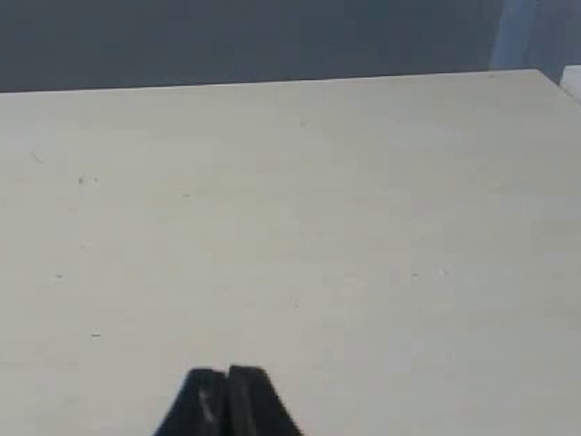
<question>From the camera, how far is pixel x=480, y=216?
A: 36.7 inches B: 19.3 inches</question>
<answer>B</answer>
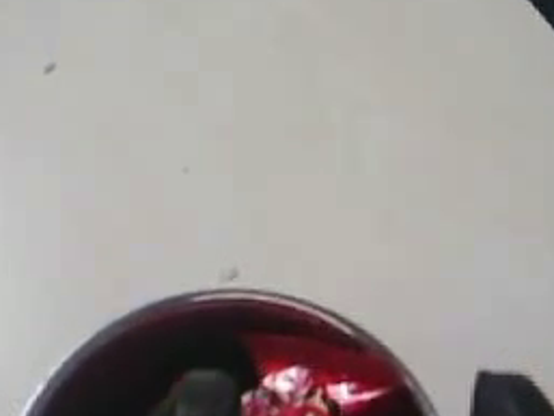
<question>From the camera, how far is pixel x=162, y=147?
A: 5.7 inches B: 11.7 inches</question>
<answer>B</answer>
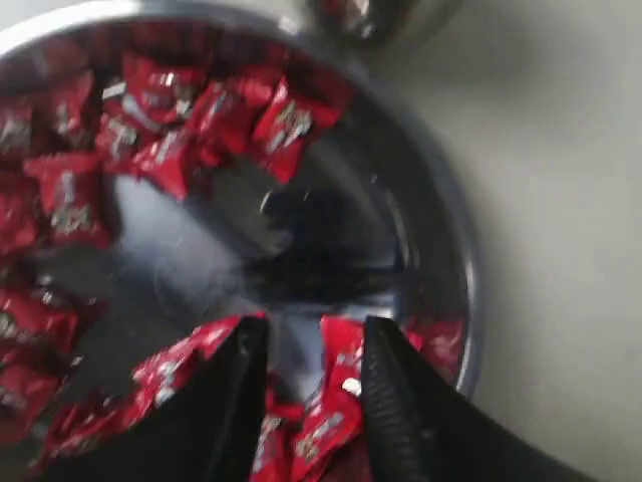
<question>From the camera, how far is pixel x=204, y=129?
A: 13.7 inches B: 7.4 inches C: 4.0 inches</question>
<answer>B</answer>
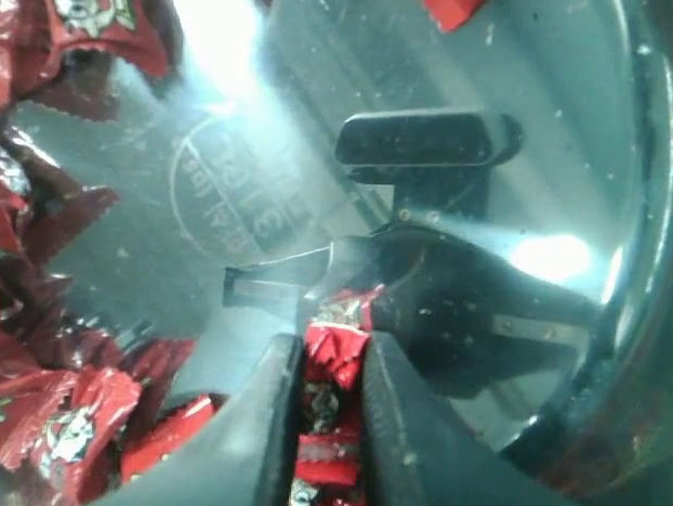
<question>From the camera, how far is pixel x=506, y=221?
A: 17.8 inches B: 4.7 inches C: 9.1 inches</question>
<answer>B</answer>
